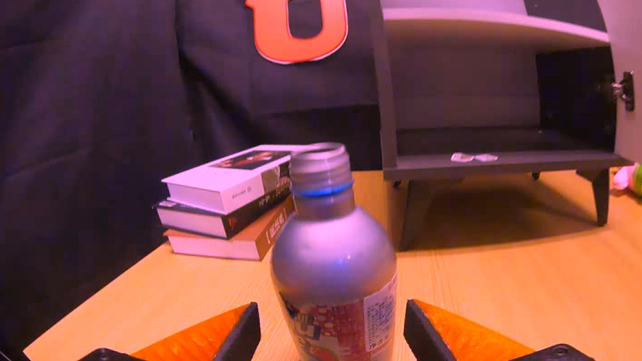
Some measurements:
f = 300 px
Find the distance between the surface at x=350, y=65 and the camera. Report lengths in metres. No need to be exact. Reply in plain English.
The surface at x=350, y=65 lies at roughly 0.68 metres from the camera.

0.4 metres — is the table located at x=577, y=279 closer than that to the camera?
Yes

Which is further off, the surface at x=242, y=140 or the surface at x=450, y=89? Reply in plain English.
Of the surface at x=242, y=140 and the surface at x=450, y=89, the more distant from the viewpoint is the surface at x=242, y=140.

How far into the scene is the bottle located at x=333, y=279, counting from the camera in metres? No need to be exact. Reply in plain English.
The camera sees the bottle located at x=333, y=279 at a depth of 0.11 metres.

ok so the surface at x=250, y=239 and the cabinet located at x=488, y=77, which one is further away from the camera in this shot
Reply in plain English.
Of the surface at x=250, y=239 and the cabinet located at x=488, y=77, the more distant from the viewpoint is the cabinet located at x=488, y=77.

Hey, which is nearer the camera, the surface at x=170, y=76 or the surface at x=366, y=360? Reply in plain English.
Of the surface at x=170, y=76 and the surface at x=366, y=360, the shallower in depth is the surface at x=366, y=360.

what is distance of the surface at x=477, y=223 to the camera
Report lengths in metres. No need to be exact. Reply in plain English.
The image puts the surface at x=477, y=223 at a depth of 0.40 metres.

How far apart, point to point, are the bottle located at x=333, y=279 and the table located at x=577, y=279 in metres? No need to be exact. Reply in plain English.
A string stretched from the bottle located at x=333, y=279 to the table located at x=577, y=279 would measure 0.32 metres.

